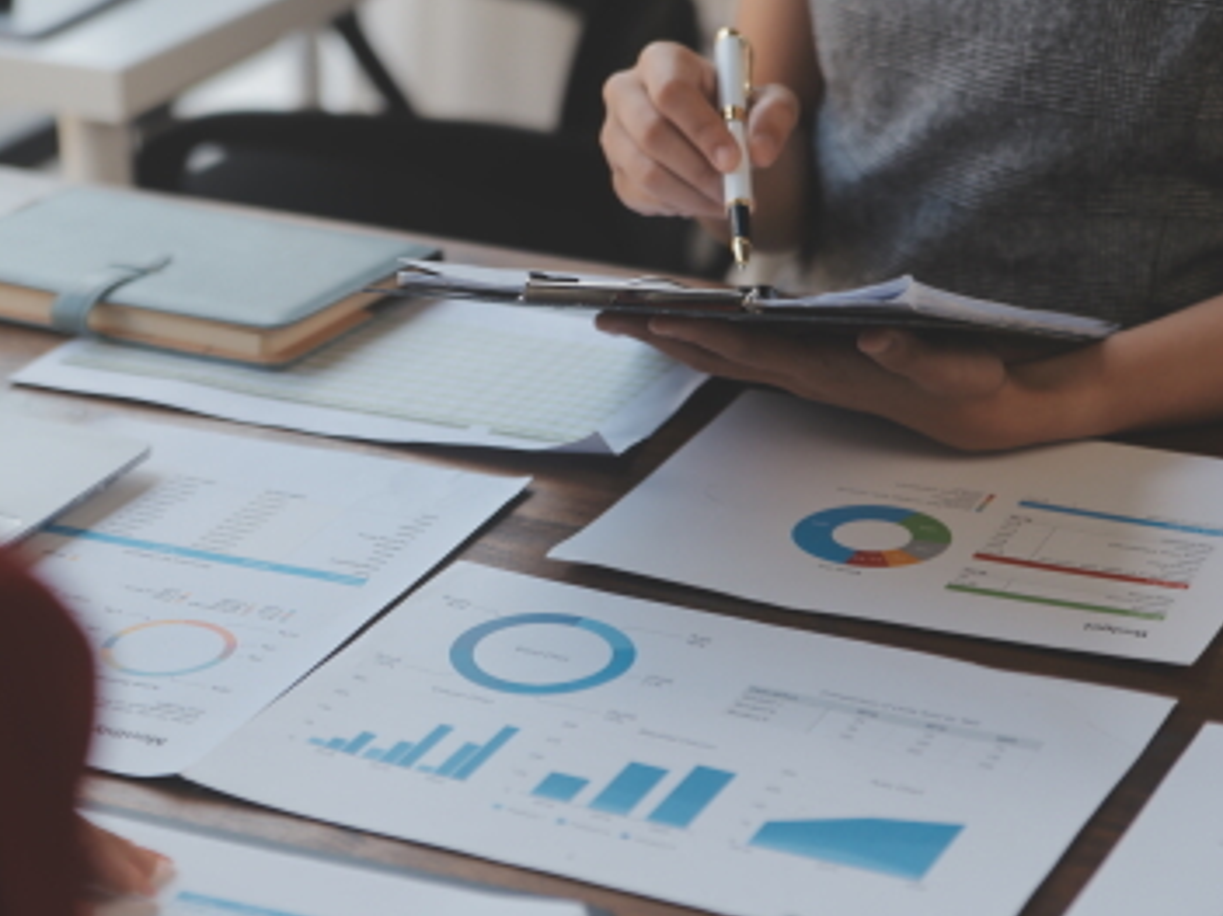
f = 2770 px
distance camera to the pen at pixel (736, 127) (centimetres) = 115.4
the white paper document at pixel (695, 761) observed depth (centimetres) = 89.8
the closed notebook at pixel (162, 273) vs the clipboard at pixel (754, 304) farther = closed notebook
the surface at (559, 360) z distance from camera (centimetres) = 118.6
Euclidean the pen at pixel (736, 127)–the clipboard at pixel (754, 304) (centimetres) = 17.7
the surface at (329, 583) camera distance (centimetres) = 100.3
